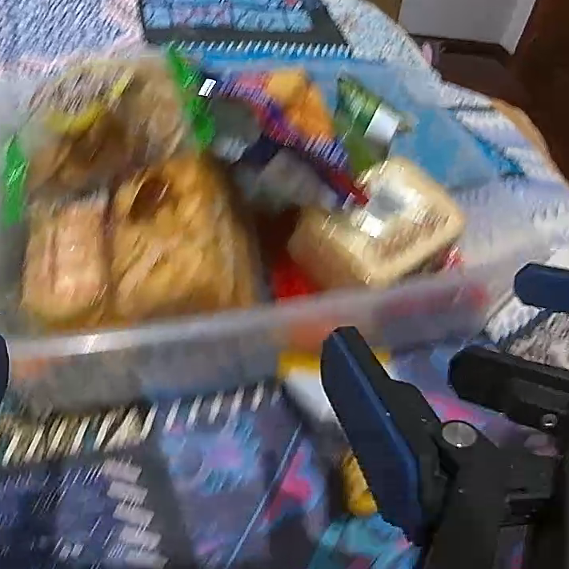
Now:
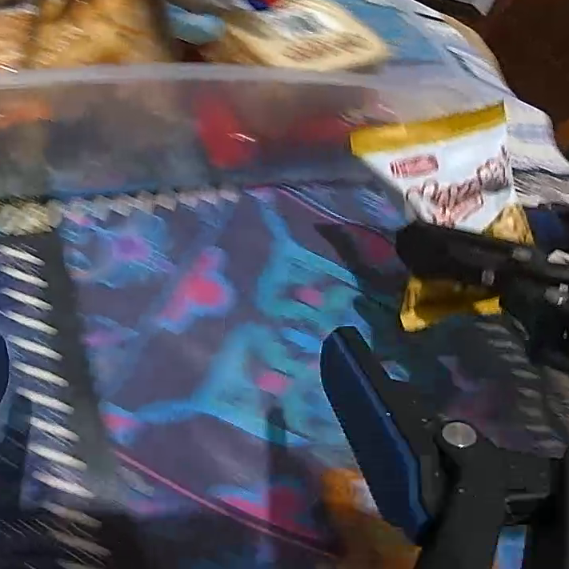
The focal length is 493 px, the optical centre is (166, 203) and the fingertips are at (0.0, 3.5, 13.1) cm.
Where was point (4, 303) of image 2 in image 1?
[109, 517]
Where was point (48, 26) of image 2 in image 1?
[121, 227]
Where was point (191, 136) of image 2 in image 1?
[277, 346]
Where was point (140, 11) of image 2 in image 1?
[216, 207]
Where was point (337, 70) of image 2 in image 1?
[419, 265]
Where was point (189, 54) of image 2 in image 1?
[264, 232]
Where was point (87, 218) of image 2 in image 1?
[180, 424]
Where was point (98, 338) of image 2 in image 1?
[202, 545]
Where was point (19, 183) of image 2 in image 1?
[110, 392]
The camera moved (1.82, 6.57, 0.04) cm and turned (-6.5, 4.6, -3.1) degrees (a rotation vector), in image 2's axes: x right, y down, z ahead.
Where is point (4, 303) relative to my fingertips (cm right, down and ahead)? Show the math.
In image 1: (109, 517)
Lens distortion: too large to triangulate
Estimated depth ~ 17.5 cm
Right of the camera ~ -6.1 cm
Down from the camera ~ 3.7 cm
From the fingertips = (right, down, depth) - fingertips = (-6.1, 3.7, 17.5) - (0.0, 3.5, 13.1) = (-6.1, 0.2, 4.4) cm
Would closing now pinch that exact spot? no
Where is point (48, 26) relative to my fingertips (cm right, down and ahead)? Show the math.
In image 1: (121, 227)
Lens distortion: too large to triangulate
Estimated depth ~ 20.6 cm
Right of the camera ~ -5.3 cm
Down from the camera ~ -7.9 cm
From the fingertips = (right, down, depth) - fingertips = (-5.3, -7.9, 20.6) - (0.0, 3.5, 13.1) = (-5.3, -11.4, 7.5) cm
Would closing now pinch that exact spot? no
